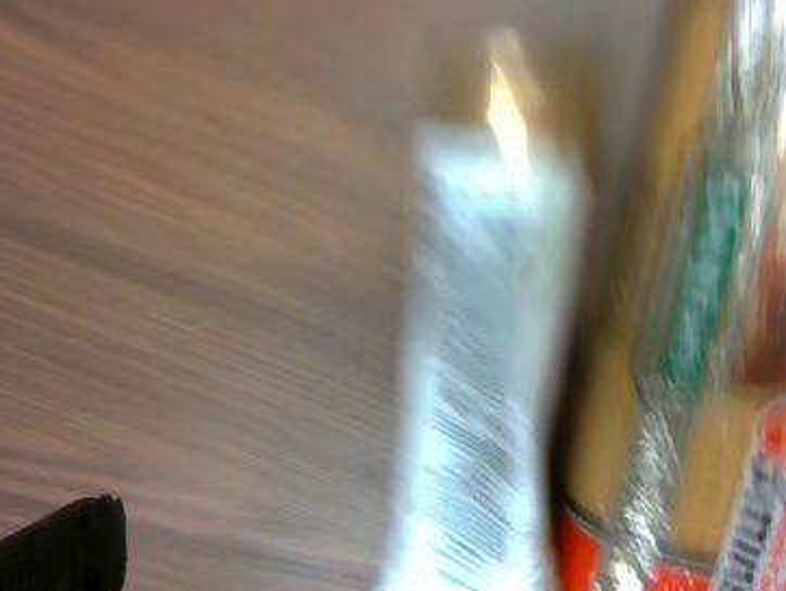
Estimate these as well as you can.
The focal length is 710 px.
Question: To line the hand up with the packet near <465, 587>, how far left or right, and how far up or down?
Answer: 0 mm to the right, 127 mm down

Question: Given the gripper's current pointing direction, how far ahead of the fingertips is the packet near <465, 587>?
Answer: 106 mm

